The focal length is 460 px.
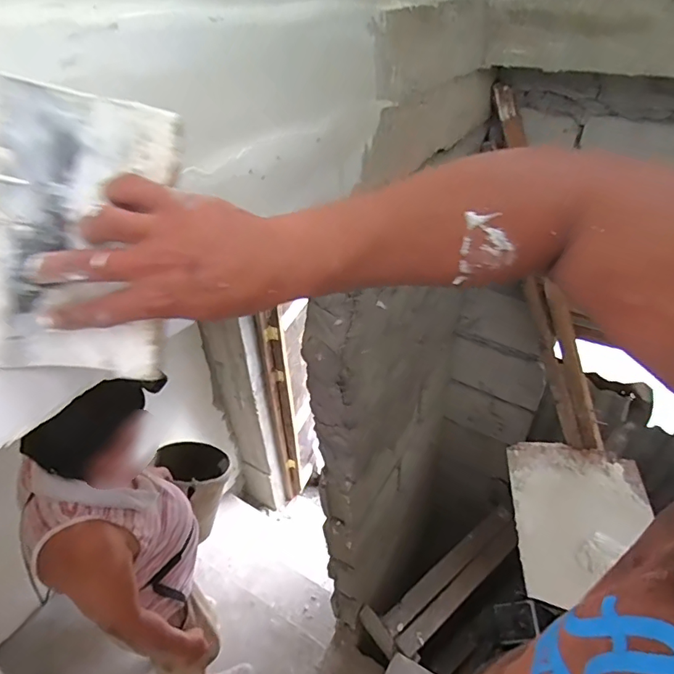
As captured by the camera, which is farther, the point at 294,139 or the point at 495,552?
the point at 495,552

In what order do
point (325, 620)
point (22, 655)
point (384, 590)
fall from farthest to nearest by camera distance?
point (325, 620) > point (22, 655) > point (384, 590)

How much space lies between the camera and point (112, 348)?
37.5cm

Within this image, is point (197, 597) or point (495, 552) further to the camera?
point (495, 552)

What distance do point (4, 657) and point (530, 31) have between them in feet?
8.600

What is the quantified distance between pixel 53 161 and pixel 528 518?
1.272 m

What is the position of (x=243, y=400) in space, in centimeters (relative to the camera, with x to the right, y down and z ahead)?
(-51.9, 35.6, 265.4)

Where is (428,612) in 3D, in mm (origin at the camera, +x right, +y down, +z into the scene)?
(328, 973, 1639)

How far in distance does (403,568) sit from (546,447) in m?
0.714

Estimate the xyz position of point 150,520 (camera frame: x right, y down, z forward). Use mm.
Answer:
(-453, 449, 1179)

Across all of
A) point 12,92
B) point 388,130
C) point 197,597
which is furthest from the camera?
point 197,597

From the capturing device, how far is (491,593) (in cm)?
186.5

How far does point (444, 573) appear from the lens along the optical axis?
1.694 m

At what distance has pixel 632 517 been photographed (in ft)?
3.803

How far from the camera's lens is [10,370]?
1.160 feet

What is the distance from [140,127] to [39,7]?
109mm

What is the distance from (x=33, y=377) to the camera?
0.369m

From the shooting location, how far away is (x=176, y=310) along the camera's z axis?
330 millimetres

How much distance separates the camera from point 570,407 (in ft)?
4.229

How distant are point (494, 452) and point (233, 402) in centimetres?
152.2

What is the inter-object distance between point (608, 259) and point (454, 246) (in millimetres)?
95

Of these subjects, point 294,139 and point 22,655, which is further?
point 22,655

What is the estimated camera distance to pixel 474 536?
5.715 feet
